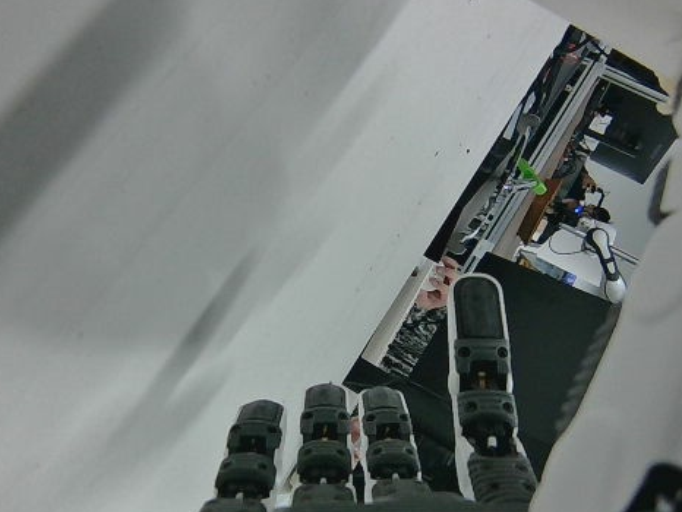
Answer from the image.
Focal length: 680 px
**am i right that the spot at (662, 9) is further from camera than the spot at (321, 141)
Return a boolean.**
False

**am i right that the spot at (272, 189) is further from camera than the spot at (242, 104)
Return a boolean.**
True

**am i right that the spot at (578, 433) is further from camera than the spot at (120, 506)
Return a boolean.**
False

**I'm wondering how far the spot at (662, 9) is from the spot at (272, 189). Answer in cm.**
13.6 cm

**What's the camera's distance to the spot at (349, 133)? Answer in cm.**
29.4 cm

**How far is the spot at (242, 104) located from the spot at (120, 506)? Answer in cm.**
17.2 cm

